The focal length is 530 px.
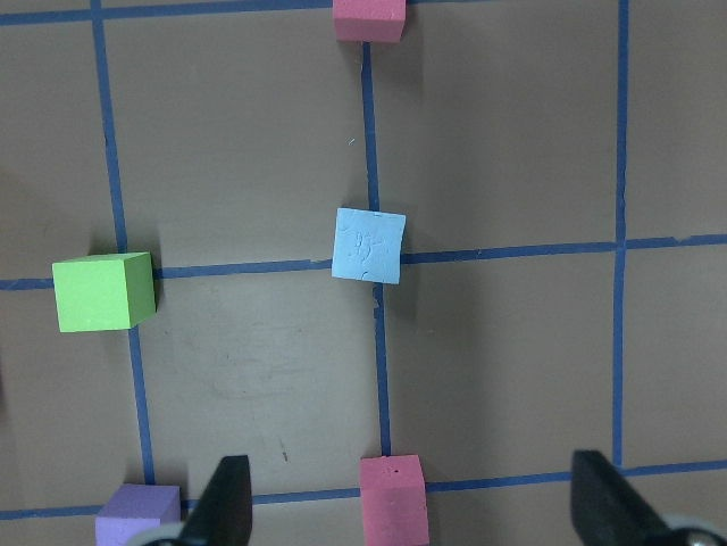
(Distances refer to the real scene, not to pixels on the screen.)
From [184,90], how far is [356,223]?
0.207 metres

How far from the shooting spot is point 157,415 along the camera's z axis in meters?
0.527

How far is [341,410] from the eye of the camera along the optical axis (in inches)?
20.96

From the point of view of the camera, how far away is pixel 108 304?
447 mm

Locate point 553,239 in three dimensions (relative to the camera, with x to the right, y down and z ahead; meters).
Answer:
(0.183, -0.035, 0.516)

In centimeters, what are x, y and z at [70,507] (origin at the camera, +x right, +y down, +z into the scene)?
(-30.3, 23.8, 53.8)

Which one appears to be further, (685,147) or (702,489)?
(702,489)

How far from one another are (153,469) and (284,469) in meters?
0.132

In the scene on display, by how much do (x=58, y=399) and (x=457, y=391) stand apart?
398 millimetres

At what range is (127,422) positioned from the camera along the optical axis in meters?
0.527

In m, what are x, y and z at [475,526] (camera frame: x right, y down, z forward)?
(0.114, 0.264, 0.554)

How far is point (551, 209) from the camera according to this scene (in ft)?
1.682

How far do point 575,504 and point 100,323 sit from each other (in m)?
0.417

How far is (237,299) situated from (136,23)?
10.58 inches

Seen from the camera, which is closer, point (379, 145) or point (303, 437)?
point (379, 145)

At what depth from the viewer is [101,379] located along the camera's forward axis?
0.520 meters

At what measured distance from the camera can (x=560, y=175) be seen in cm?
50.9

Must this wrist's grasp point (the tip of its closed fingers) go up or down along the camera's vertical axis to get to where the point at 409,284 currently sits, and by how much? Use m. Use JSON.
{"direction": "up", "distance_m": 0.048}

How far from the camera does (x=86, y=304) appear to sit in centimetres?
44.5

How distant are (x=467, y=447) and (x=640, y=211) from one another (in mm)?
292

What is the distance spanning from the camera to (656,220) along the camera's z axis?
51.7 cm

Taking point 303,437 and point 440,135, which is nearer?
point 440,135

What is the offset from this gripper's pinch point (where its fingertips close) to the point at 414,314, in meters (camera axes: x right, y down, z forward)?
(0.035, -0.018, 0.362)

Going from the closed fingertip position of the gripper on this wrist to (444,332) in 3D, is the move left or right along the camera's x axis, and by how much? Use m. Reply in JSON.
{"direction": "right", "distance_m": 0.066}

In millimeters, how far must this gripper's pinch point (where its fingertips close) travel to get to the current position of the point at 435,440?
400
